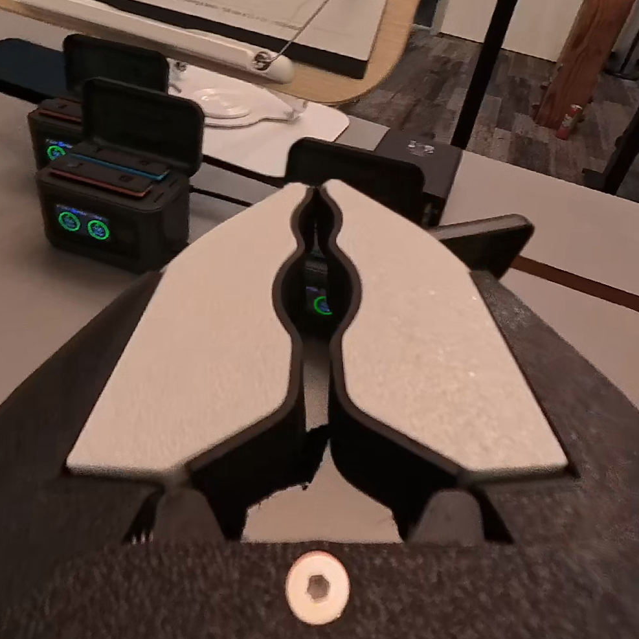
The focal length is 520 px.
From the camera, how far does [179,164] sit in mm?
306

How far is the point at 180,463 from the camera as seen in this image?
0.225 feet

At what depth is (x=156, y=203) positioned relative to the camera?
0.274 metres

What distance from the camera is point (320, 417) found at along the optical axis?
260 millimetres

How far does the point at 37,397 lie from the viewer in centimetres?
7.6

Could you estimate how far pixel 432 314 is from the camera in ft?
0.288

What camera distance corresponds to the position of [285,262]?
3.86 inches

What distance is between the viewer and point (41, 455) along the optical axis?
69 millimetres

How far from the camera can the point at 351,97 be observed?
1.015ft

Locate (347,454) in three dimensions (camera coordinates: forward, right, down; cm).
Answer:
(8.0, 0.4, 1.8)

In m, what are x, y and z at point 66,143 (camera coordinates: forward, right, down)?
(0.325, -0.166, -0.117)
